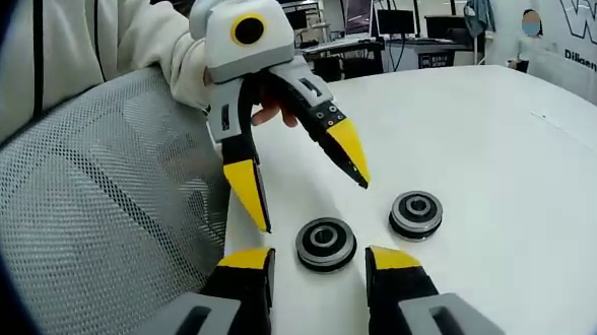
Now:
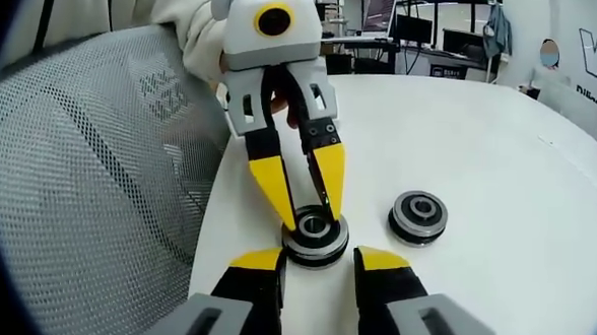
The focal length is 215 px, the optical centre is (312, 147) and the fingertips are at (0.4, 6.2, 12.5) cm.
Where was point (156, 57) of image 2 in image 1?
[150, 98]
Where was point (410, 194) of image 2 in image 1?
[406, 195]
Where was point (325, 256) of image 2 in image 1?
[335, 261]
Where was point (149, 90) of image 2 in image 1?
[150, 132]
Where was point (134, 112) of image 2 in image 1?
[141, 156]
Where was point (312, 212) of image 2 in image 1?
[320, 225]
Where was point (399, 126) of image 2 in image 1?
[391, 127]
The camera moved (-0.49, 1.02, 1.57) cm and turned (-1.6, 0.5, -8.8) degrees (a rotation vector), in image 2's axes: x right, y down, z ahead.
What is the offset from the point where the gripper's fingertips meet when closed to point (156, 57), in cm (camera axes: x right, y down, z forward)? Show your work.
Match in image 1: (150, 98)
Lens distortion: too large to triangulate
Estimated depth ≈ 19.0 cm
Right of the camera ≈ -18.5 cm
Down from the camera ≈ -10.7 cm
Offset = (right, down, depth) - fingertips = (-18.5, -10.7, 19.0) - (0.4, 6.2, 12.5) = (-18.9, -16.9, 6.5) cm
Would closing now pinch that exact spot? no
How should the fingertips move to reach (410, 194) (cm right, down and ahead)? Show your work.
Match in image 1: (406, 195)
Lens distortion: too large to triangulate
Estimated depth ≈ 14.5 cm
Right of the camera ≈ 7.3 cm
Down from the camera ≈ 3.5 cm
Offset = (right, down, depth) - fingertips = (7.3, 3.5, 14.5) - (0.4, 6.2, 12.5) = (6.9, -2.7, 2.0) cm
Would closing now pinch that exact spot? no
